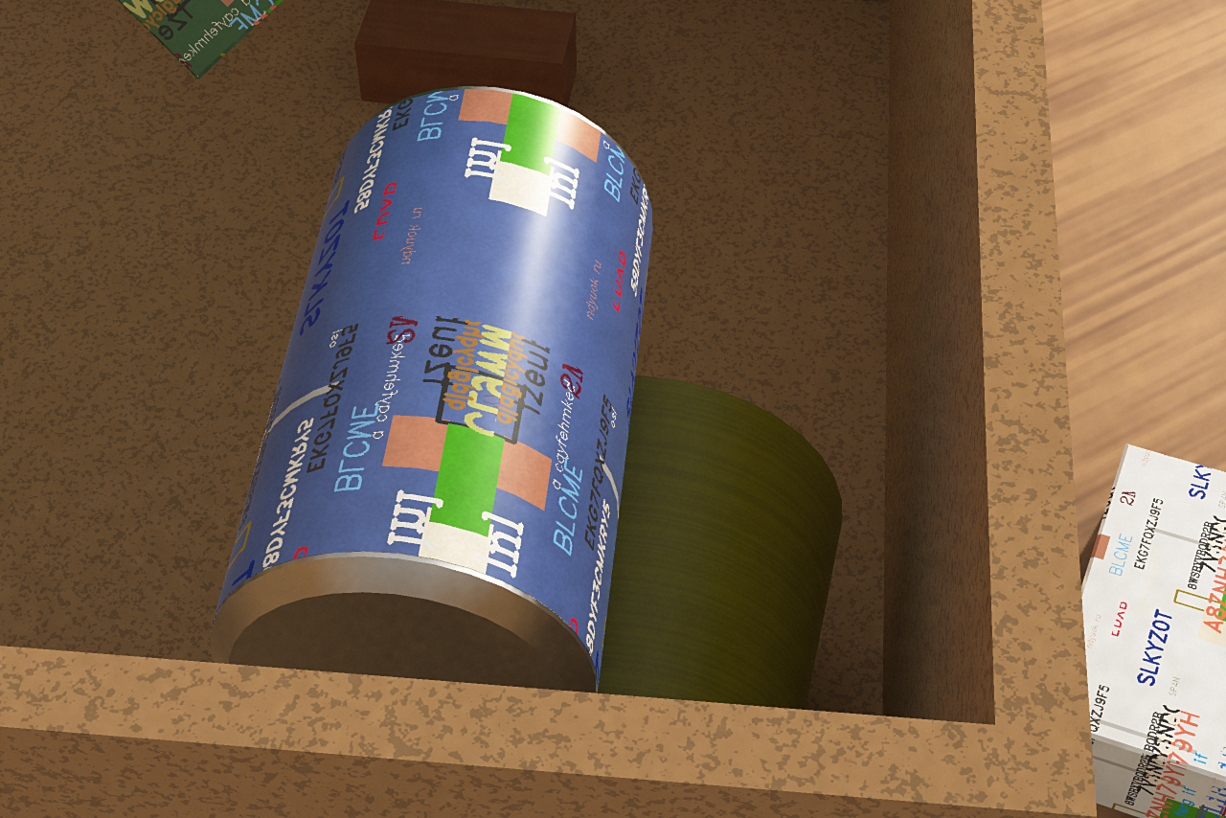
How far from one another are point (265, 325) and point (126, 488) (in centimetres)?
6.4

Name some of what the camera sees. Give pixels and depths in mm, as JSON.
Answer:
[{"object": "can", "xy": [451, 405], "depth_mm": 340}]

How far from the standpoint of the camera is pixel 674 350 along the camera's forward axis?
1.795ft

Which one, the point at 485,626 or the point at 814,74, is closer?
the point at 485,626

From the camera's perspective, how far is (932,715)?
1.177ft

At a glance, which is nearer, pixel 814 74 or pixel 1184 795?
pixel 1184 795

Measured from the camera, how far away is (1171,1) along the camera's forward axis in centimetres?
65.0

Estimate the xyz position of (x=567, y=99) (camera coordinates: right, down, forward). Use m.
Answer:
(-0.014, -0.093, 0.611)

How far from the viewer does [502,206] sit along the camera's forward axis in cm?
37.2

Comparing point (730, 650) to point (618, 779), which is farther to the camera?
point (730, 650)

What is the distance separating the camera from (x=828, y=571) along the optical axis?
0.436m

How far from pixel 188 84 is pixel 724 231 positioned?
174mm

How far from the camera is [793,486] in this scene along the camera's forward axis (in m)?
0.423

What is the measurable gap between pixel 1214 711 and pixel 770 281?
0.591 ft

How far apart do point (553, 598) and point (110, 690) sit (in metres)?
0.077

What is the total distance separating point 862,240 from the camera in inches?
22.61

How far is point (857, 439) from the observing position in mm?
526

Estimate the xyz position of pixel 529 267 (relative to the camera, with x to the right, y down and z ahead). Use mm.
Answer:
(-15, -25, 365)
